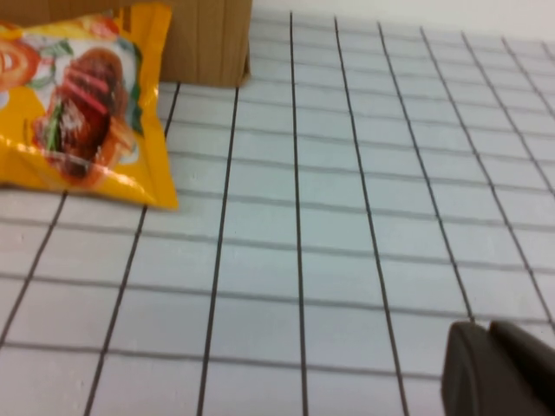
Need the farther of the spot at pixel <518, 263> and the big chip bag at <83, 99> from the camera.
Farther: the spot at pixel <518, 263>

Estimate how far from the lens the spot at pixel <81, 152> is. Give it in cm.
Its depth is about 27.8 cm.

Find the distance between the spot at pixel <290, 80> and the camera. Give it in cm.
46.0 cm or so.

distance camera the spot at pixel <196, 142>
Give it in cm.
It's roughly 37.7 cm from the lens.

the spot at pixel <244, 398> or the spot at pixel <151, 23> nearer to camera
The closer one is the spot at pixel <244, 398>.

i need the depth for the spot at pixel <150, 12>
Give it in cm.
About 36.5 cm from the camera.

